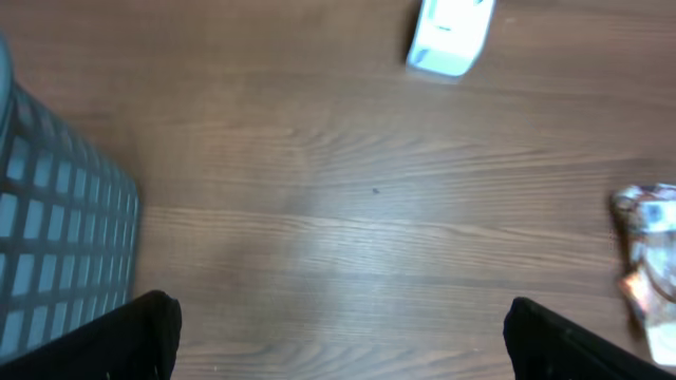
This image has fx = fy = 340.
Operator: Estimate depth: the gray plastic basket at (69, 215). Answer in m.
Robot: About 0.273 m.
